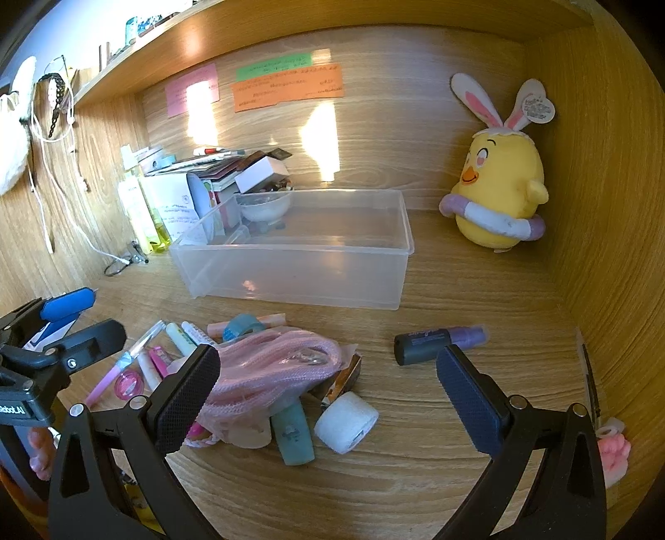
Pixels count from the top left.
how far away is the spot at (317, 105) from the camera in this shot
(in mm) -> 365 mm
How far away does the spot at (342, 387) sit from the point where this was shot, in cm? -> 16.8 cm
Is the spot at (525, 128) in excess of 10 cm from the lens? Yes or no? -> Yes
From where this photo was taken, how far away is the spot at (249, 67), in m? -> 0.326 m
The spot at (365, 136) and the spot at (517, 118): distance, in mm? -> 251 mm
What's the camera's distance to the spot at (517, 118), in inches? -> 9.2 in
